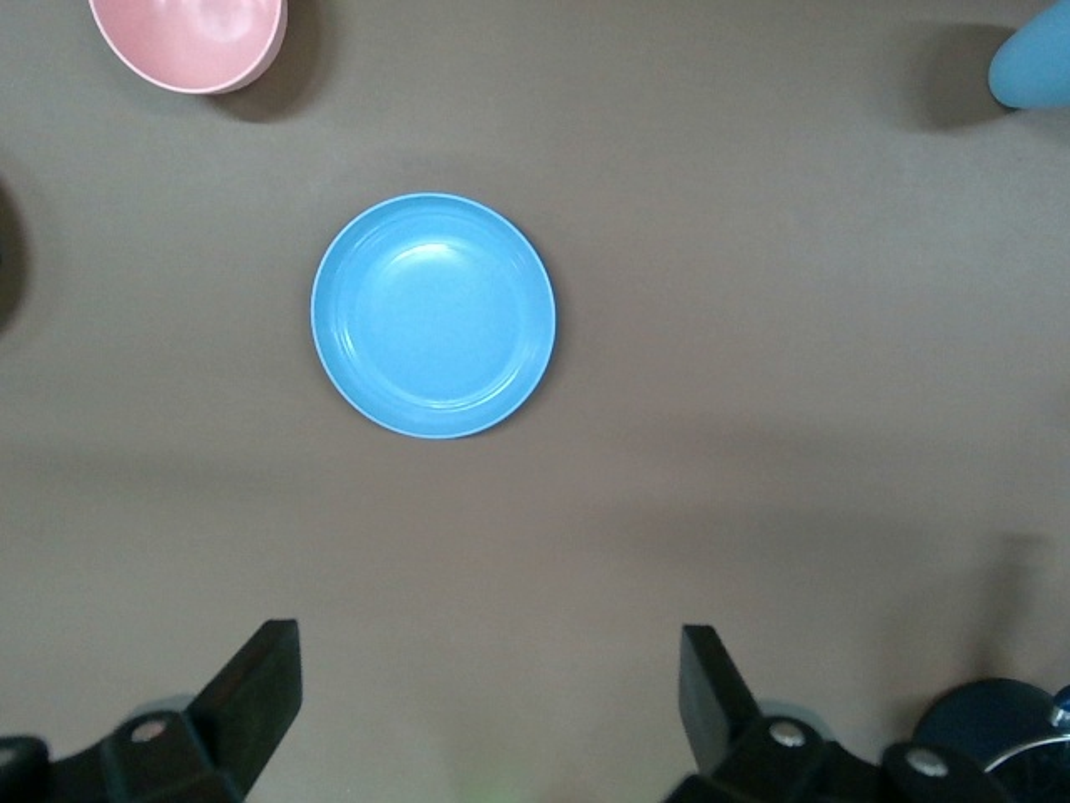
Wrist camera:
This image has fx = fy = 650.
| the blue dish at (432, 315) span across | 20.3 centimeters |
